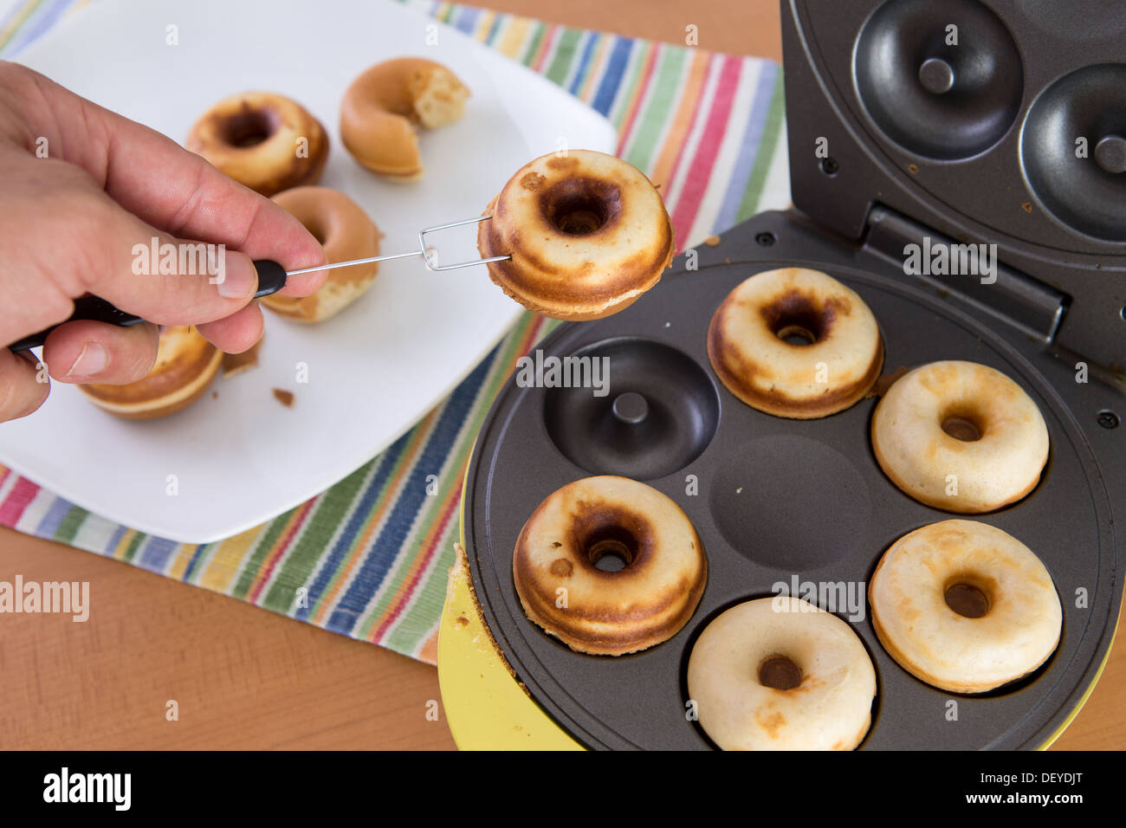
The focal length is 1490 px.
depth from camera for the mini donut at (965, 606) 51.3 centimeters
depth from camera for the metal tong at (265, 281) 52.4 centimeters
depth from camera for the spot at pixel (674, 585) 49.7 centimeters
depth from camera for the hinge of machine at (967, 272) 55.4 centimeters
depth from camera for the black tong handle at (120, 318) 51.3 centimeters
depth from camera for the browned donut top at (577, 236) 50.3 centimeters
